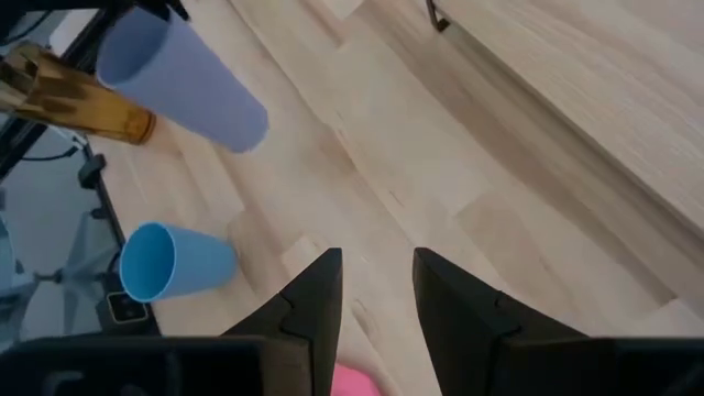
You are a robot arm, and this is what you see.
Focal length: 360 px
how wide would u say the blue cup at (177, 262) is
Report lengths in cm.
roughly 7.1 cm
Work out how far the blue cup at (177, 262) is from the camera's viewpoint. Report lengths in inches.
The depth is 13.2 in.
